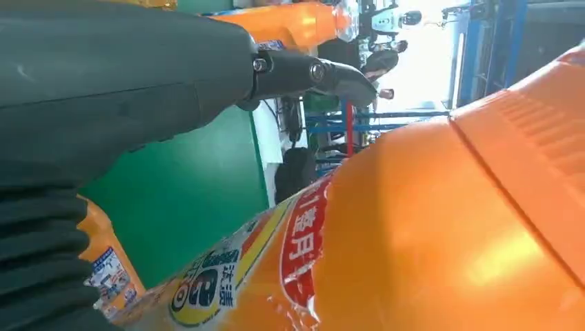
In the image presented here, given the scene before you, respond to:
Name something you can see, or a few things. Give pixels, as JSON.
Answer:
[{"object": "bottle", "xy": [428, 235]}]

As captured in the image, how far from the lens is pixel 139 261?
1.169 ft
